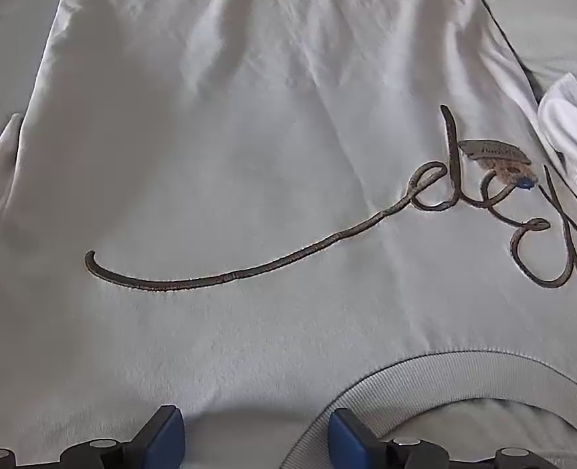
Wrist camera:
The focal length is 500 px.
- pixel 385,265 ↔ pixel 148,278 distance (cm): 10
- true distance pixel 120,273 to pixel 59,21 (cm): 27
- pixel 151,353 / pixel 496,248 distance (cm): 16
- closer to viewer pixel 496,248 vs pixel 148,278: pixel 148,278
- further back: pixel 385,265 or pixel 533,223: pixel 533,223
